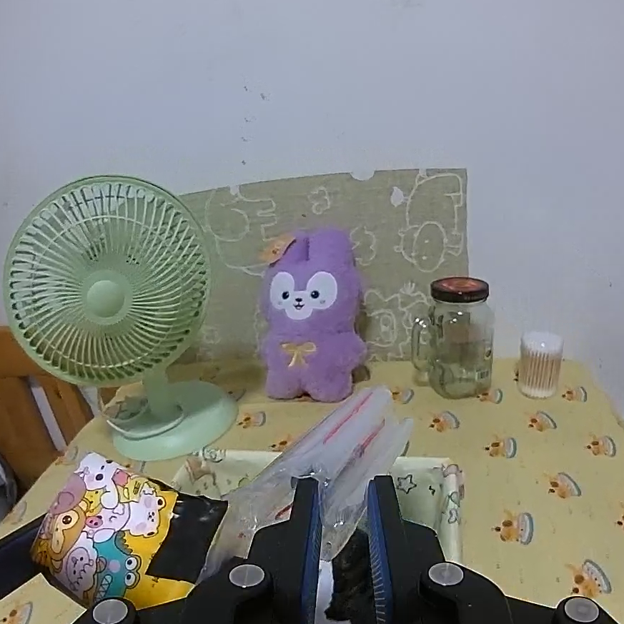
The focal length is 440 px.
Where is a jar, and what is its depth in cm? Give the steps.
Pixel: (451, 344)
Edge pixels: (412, 336), (492, 338)
Apparent size = √((492 - 412)² + (338 - 336)²) = 80 px
True size ≈ 10.2 cm
Depth = focal length × true size / apparent size = 440 × 10.2 / 80 = 56.1 cm
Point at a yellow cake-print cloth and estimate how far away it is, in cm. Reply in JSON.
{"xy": [562, 506], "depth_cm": 35.4}
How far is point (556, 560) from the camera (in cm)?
30.2
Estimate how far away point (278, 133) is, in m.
0.528
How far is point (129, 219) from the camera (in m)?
0.350
